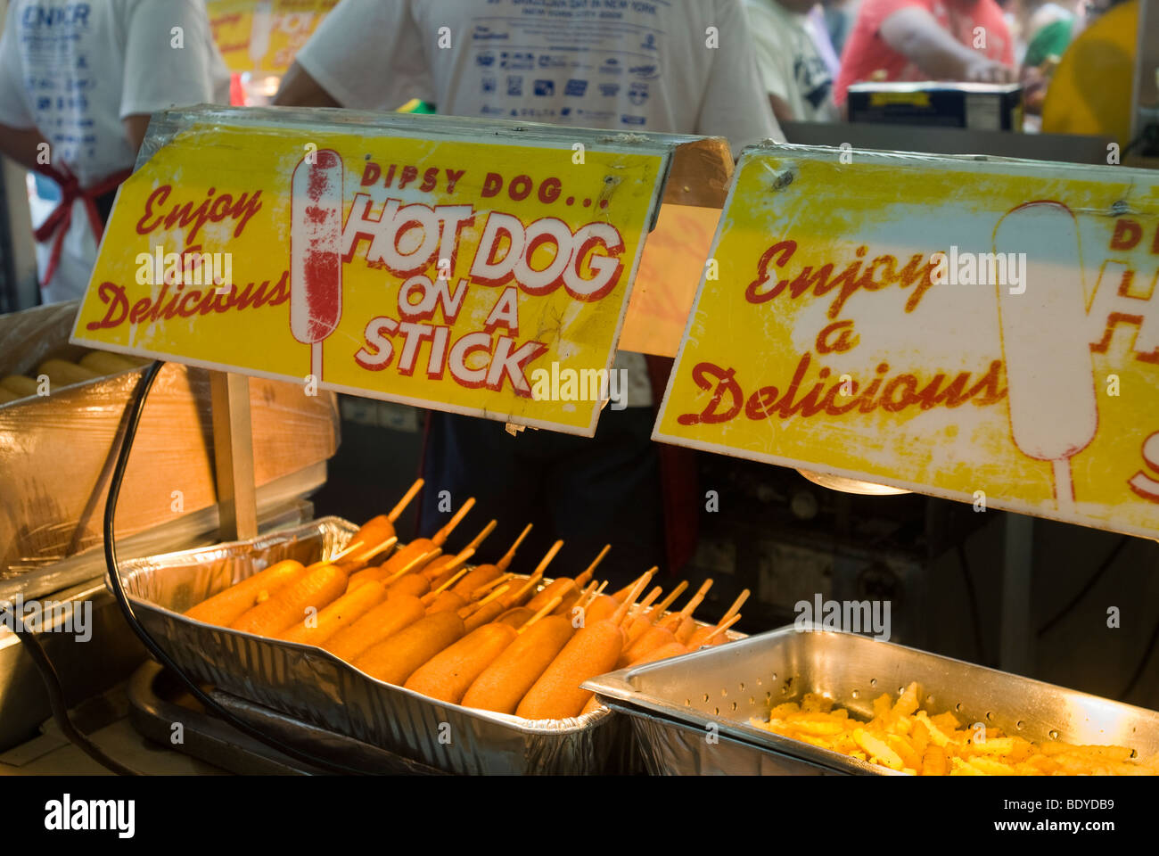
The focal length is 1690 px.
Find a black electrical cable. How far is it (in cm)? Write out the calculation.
Position in the image: (128, 608)
Edge pixels: (128, 406), (320, 768)
Size in the image = √((320 − 128)² + (768 − 406)²) = 410 px
Actual size ≈ 36.1 cm
Distance = focal length × actual size ÷ size in the image = 1690 × 36.1 ÷ 410 = 148.8 cm
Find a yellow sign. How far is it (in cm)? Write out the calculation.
Position in the image: (383, 257)
Edge pixels: (101, 247), (634, 266)
Size in the image = √((634 − 101)² + (266 − 247)²) = 533 px
Actual size ≈ 41.4 cm
Distance = focal length × actual size ÷ size in the image = 1690 × 41.4 ÷ 533 = 131.3 cm
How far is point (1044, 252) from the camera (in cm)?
111.8
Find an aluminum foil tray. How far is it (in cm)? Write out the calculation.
Position in the image: (342, 685)
Edge pixels: (124, 573), (638, 768)
Size in the image = √((638 − 124)² + (768 − 573)²) = 550 px
Actual size ≈ 45.1 cm
Distance = focal length × actual size ÷ size in the image = 1690 × 45.1 ÷ 550 = 138.6 cm
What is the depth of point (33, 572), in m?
1.617
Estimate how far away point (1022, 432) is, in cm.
110.4
